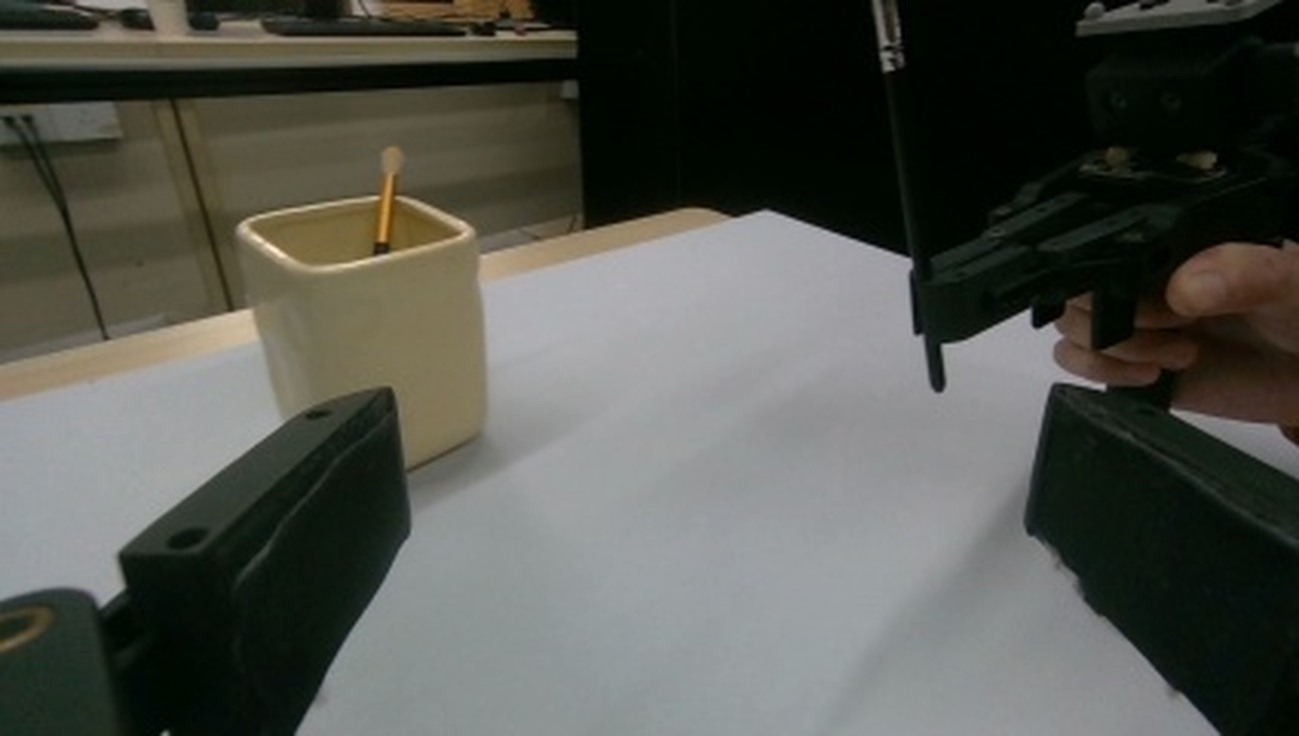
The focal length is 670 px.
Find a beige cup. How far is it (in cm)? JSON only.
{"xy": [366, 317], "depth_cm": 26.3}
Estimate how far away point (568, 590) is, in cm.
26.3
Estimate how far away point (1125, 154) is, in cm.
24.5
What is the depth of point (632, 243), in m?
0.674
